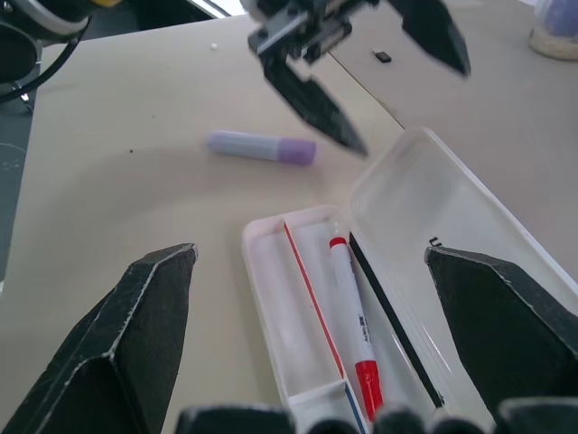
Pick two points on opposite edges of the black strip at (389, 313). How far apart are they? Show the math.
Physical size ≈ 12.4 cm
Endpoints: (349, 240), (440, 406)
Apparent size = √((440 − 349)² + (406 − 240)²) = 189 px
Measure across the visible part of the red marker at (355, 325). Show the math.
Physical size ≈ 11.9 cm
Endpoints: (334, 239), (376, 409)
Apparent size = √((376 − 334)² + (409 − 239)²) = 175 px
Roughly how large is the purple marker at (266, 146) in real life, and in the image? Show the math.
Physical size ≈ 11.2 cm
Endpoints: (208, 138), (314, 154)
Apparent size = √((314 − 208)² + (154 − 138)²) = 107 px
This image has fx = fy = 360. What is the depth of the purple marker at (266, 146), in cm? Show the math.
Distance from the camera = focal length × physical size ÷ apparent size = 360 × 11.2 ÷ 107 = 37.7 cm
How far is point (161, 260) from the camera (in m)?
0.078
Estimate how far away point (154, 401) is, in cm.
6.8
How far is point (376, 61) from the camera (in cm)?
50.1
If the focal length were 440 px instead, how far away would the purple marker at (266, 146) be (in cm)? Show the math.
Distance from the camera = focal length × physical size ÷ apparent size = 440 × 11.2 ÷ 107 = 46.1 cm
